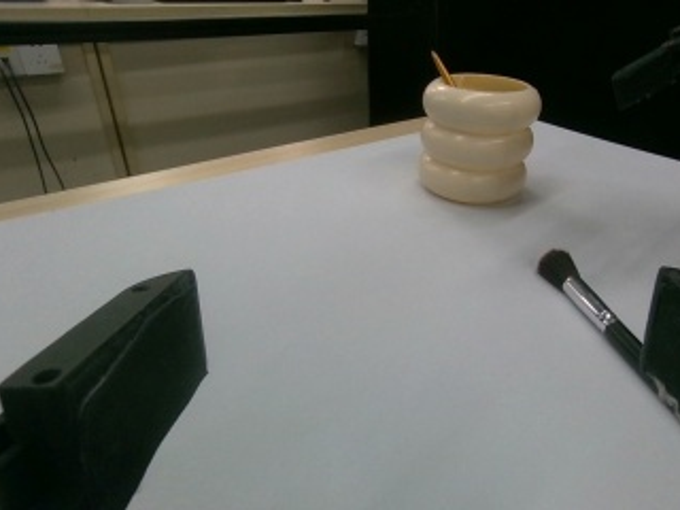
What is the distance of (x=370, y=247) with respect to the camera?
1.154 feet

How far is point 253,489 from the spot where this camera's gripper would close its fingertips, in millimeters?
128

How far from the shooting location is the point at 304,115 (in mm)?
1790

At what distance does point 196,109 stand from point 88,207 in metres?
1.25

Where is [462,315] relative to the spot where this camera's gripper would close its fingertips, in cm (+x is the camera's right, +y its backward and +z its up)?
(5.8, -16.9, -3.0)

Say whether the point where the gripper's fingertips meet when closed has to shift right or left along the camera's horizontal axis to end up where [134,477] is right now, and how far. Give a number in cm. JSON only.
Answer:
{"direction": "left", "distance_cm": 4.8}

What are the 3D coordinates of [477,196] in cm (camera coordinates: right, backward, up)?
(12.3, -40.3, 5.2)

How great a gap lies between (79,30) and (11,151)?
1.636 feet

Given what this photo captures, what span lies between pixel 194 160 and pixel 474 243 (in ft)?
4.71

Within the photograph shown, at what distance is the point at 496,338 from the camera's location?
26.2 cm

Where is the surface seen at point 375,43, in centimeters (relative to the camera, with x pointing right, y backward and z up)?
(11.6, -147.6, 68.1)

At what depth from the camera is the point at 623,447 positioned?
19.9 centimetres

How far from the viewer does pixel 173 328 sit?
3.09 inches

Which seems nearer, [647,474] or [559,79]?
[647,474]

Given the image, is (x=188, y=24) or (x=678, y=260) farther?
(x=188, y=24)

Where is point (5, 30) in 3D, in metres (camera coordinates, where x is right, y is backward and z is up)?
(-0.618, -0.904, 0.417)

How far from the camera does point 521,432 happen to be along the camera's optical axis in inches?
8.19

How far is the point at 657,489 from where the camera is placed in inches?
7.15

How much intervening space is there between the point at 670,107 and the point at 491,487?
2.788 feet

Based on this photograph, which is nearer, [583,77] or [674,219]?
[674,219]

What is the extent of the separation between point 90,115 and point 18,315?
4.200ft

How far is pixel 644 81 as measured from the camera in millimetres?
287

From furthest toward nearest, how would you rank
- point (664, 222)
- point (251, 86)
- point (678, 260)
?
point (251, 86), point (664, 222), point (678, 260)

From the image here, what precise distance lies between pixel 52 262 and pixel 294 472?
243mm

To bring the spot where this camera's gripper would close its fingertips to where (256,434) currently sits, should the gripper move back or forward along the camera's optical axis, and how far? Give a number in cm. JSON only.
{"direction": "forward", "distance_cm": 9.9}

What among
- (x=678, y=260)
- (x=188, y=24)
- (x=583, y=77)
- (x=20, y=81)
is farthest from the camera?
(x=20, y=81)

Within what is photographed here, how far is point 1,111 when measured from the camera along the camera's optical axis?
123.4 cm
